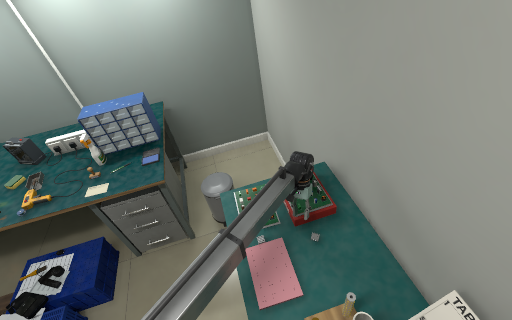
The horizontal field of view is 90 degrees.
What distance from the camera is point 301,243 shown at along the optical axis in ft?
3.454

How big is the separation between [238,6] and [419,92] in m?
1.732

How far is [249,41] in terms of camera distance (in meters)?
2.142

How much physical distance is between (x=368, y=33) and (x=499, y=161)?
1.595 ft

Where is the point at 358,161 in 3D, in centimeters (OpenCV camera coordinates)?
(42.0, 0.6, 105.4)

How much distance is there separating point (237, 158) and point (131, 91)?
115.0 cm

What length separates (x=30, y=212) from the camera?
1473 millimetres

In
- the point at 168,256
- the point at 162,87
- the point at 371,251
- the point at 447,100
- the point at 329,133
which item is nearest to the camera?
the point at 447,100

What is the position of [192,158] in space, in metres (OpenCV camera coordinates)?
(-0.676, -0.016, 2.735)

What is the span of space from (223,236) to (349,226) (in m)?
0.634

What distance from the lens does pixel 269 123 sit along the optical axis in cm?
259.5

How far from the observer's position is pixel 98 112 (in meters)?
1.603

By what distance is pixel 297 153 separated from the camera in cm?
94.3

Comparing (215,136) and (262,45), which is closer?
(262,45)

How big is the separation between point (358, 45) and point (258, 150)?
1948mm

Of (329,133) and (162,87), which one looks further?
(162,87)

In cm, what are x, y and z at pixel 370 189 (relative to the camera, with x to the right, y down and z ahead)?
(45.6, 11.8, 102.5)

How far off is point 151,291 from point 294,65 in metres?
1.773

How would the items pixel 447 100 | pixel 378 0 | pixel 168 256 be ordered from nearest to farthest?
pixel 447 100 < pixel 378 0 < pixel 168 256

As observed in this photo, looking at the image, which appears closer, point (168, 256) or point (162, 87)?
point (168, 256)

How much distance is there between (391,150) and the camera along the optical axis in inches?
32.49

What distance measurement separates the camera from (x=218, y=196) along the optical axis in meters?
1.882

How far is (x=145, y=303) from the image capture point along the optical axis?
5.741 feet
